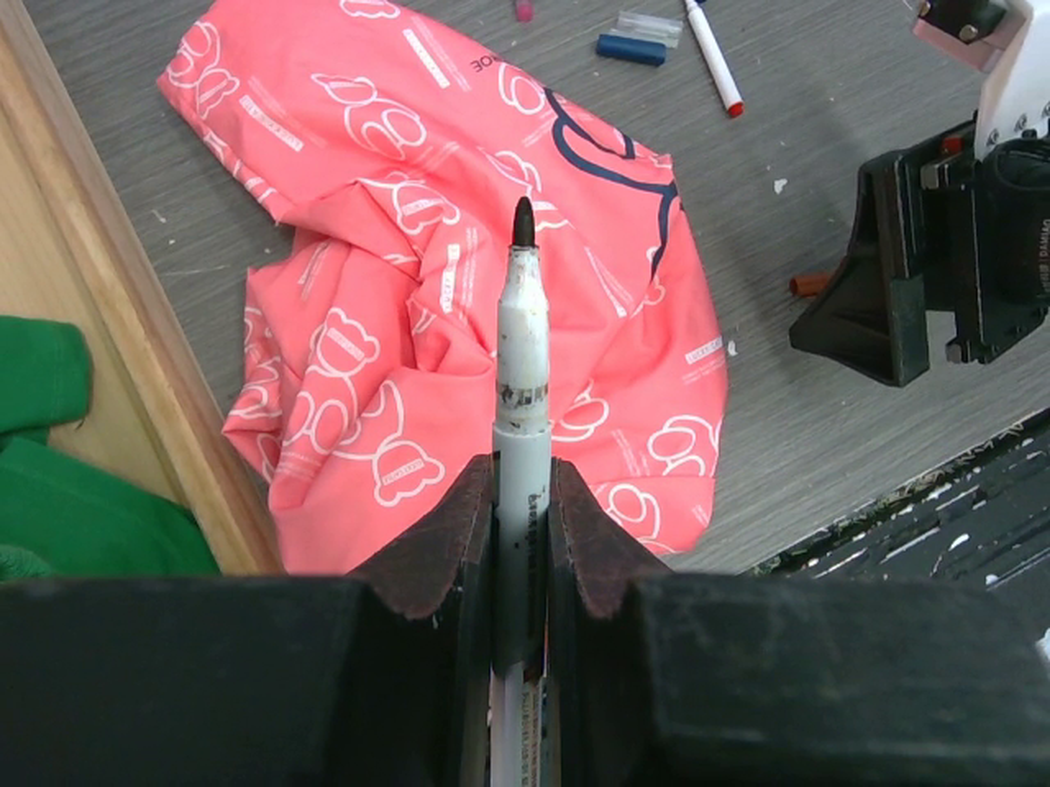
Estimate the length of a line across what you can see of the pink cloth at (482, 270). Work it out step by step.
Physical span ~ 25.1 cm
Edge pixels: (245, 315), (690, 232)
Span in pixels = sqrt((690 - 245)**2 + (315 - 232)**2) = 453 px
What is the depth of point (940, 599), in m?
0.034
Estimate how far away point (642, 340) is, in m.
0.344
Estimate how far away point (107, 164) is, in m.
0.374
